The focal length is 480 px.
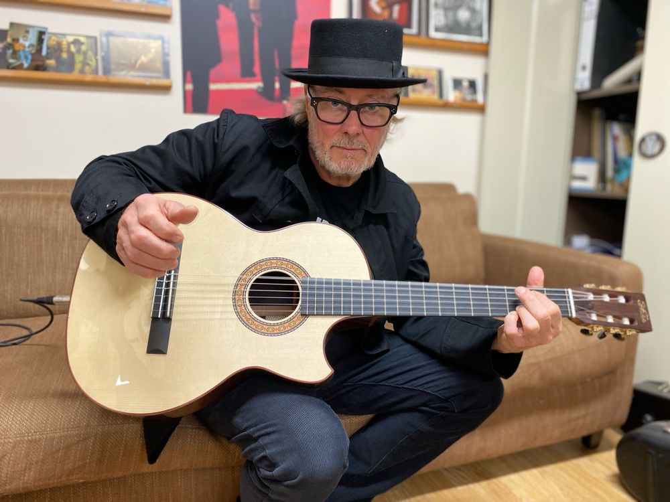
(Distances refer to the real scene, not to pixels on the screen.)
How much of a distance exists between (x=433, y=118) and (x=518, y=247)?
0.75 metres

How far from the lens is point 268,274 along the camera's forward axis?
41.5 inches

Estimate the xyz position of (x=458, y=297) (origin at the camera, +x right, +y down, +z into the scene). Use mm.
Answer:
(276, 104, 1079)

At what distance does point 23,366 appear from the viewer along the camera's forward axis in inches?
45.4

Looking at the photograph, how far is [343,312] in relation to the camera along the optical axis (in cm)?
101

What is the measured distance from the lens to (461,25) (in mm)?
2238

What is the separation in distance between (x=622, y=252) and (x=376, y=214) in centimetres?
140

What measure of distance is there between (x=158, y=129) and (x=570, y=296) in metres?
1.51

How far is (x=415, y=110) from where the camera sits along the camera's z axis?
2.25 m

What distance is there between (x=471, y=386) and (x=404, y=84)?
0.74 m

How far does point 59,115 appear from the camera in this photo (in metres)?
1.69

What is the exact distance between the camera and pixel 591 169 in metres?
2.25

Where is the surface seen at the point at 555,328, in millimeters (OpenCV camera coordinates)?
(474, 166, 1039)

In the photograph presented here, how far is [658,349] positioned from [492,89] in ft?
4.33

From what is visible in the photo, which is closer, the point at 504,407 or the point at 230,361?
the point at 230,361

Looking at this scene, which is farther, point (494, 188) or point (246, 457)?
point (494, 188)

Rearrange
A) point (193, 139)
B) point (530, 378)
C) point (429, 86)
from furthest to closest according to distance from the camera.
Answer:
1. point (429, 86)
2. point (530, 378)
3. point (193, 139)

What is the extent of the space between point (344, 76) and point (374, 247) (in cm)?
41

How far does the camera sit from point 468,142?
2.42 metres

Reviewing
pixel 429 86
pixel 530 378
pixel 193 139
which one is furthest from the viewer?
pixel 429 86

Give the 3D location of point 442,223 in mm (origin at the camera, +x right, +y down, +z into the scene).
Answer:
(449, -113, 2020)

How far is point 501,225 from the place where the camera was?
2.45 meters

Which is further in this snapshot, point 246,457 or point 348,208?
point 348,208
